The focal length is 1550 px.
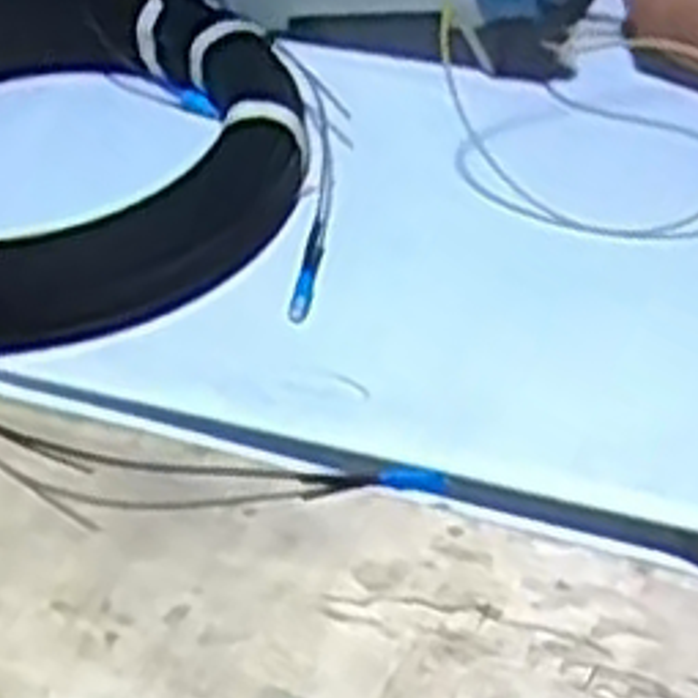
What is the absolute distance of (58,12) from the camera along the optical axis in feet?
3.652

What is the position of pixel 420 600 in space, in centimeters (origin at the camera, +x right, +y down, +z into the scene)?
(3.2, 11.6, 71.0)

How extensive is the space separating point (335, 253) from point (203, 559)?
254 mm

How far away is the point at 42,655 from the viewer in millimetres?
708

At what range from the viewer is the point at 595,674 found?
66.7cm

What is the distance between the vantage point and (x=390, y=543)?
736 millimetres

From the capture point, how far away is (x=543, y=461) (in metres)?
0.829

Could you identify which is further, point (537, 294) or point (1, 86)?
point (1, 86)

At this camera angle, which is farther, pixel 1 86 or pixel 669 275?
pixel 1 86

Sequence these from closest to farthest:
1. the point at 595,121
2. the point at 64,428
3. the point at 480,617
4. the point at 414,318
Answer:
the point at 480,617 → the point at 64,428 → the point at 414,318 → the point at 595,121

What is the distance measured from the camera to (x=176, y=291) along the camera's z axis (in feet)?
3.160

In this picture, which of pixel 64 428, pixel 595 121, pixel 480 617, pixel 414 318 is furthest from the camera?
pixel 595 121

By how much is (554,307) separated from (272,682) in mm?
346

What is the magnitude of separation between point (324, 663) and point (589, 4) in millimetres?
558

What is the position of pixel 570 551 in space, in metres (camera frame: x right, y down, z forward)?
(0.104, 0.095, 0.722)

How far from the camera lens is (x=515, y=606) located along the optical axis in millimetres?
700

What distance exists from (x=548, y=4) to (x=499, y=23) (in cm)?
4.4

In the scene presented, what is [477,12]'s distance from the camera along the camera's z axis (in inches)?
41.67

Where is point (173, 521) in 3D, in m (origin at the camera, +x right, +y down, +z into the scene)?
(-0.085, 0.085, 0.765)

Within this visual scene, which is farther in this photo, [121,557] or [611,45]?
[611,45]

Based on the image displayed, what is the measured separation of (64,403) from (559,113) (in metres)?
0.394

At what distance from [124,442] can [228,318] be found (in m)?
0.145

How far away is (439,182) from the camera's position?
975 millimetres
